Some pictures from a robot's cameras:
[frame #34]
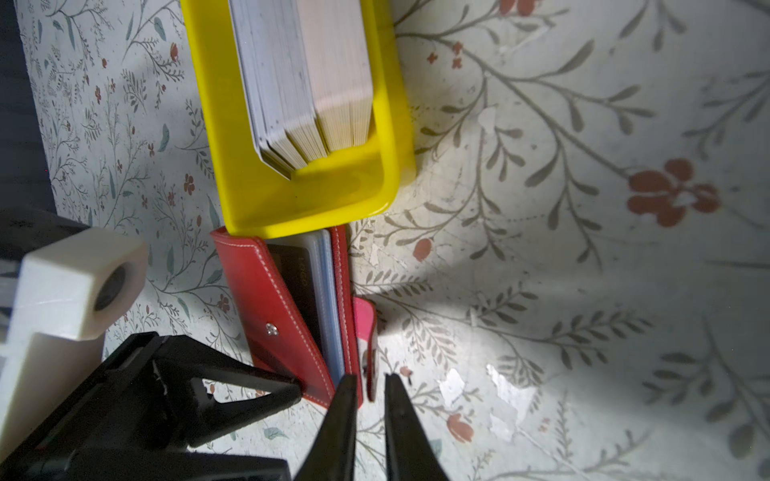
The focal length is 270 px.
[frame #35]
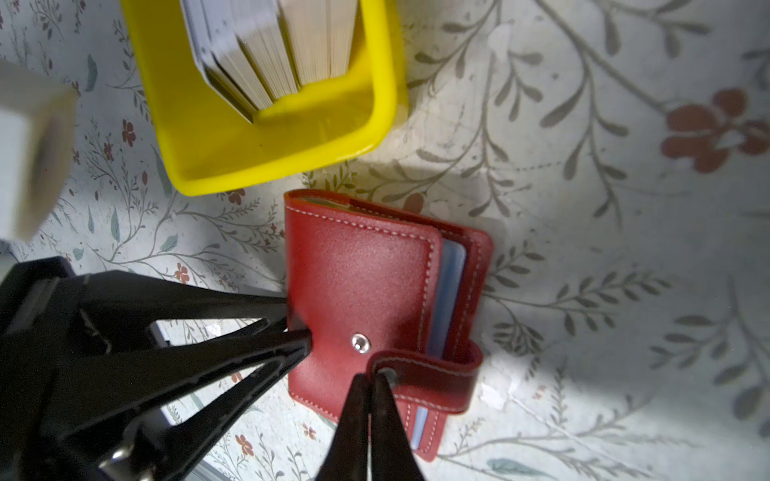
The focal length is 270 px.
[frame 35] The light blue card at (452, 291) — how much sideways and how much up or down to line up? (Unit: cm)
Approximately 2.9 cm right and 3.0 cm up.
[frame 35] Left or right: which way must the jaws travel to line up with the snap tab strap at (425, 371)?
Right, that's it.
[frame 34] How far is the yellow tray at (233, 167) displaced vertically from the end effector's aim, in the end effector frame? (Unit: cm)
Should be 5.6 cm up.
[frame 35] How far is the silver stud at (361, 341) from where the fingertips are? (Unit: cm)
That's about 1.9 cm.
